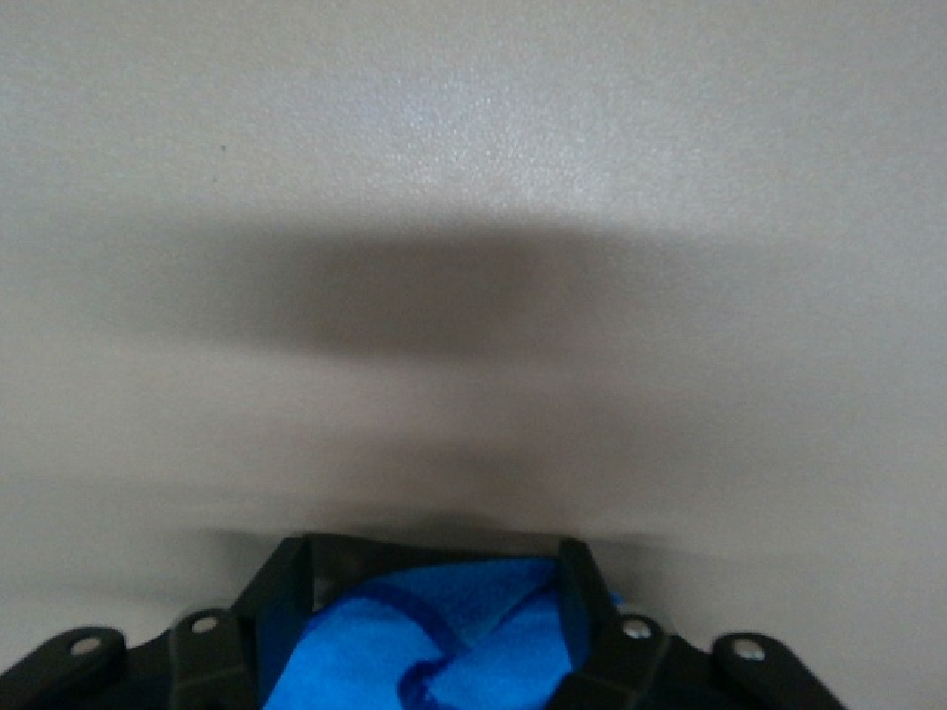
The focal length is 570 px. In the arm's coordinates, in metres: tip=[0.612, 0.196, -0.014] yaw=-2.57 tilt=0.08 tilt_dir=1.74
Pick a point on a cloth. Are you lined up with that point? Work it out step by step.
Cloth: pixel (460, 651)
Where the gripper would land: (439, 565)
Error right in the picture ~ 0.006 m
Error up in the picture ~ -0.016 m
Picture right, in the arm's axes = (cos(yaw), sin(yaw)) = (cos(-2.57), sin(-2.57)) = (-0.841, -0.541)
Picture up, in the arm's axes = (-sin(yaw), cos(yaw)) = (0.541, -0.841)
Move = error right * picture right + error up * picture up = 0.006 * (-0.841, -0.541) + (-0.016) * (0.541, -0.841) = (-0.014, 0.010) m
Goal = tip + move = (0.612, 0.196) + (-0.014, 0.010) = (0.598, 0.206) m
Length of the move = sqrt((-0.014)**2 + 0.010**2) = 0.017 m
Lined up (within 0.02 m)? 0.017 < 0.02, so yes
